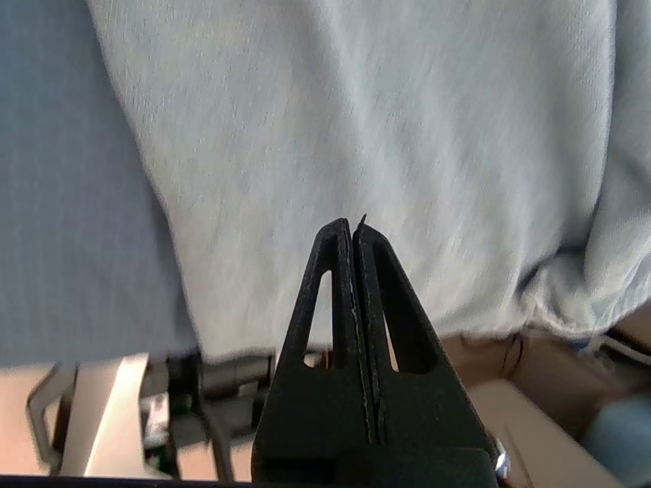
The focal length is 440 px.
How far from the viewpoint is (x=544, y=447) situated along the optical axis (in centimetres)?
104.2

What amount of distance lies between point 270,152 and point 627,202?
20.9 centimetres

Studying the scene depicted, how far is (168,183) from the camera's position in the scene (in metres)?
0.16

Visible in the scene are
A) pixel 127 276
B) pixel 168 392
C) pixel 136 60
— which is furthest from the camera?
pixel 168 392

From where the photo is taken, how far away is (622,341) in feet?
3.88

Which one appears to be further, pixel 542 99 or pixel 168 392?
pixel 168 392

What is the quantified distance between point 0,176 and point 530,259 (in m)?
0.30

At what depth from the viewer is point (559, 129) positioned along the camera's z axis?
22.9 centimetres

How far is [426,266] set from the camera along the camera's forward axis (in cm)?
26.0

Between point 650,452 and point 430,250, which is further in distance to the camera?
point 650,452

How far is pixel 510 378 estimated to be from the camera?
53.70 inches

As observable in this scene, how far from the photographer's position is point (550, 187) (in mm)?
262

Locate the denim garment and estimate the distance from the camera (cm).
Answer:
(386, 122), 19.4 cm

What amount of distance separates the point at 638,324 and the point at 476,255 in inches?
45.25

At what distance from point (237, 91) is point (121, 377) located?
59.8 cm

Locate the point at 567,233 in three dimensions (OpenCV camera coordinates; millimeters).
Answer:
(162, -7, 297)

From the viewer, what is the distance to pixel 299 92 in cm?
16.7

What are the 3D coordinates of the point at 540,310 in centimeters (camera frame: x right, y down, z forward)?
(15.7, 4.9, 32.4)
